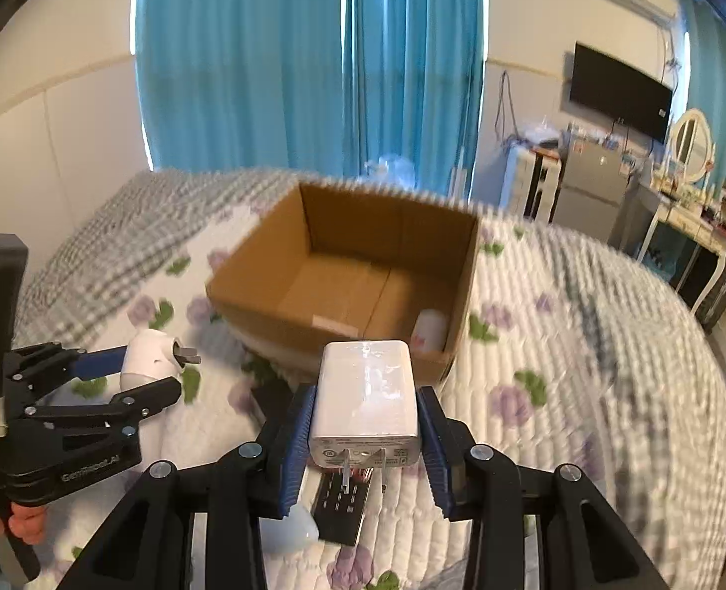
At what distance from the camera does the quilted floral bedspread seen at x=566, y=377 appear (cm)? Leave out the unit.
24.1
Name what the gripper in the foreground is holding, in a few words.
A white plug-in power adapter
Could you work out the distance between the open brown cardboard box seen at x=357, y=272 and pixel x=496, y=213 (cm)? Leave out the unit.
28.5
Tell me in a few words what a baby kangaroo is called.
A joey
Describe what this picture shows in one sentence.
A black gripper holds a white power adapter above a floral bedspread with an open box on it, while another gripper holds a white object at the left and a room with blue curtains and a wall-mounted TV is in the background.
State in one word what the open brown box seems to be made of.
Cardboard
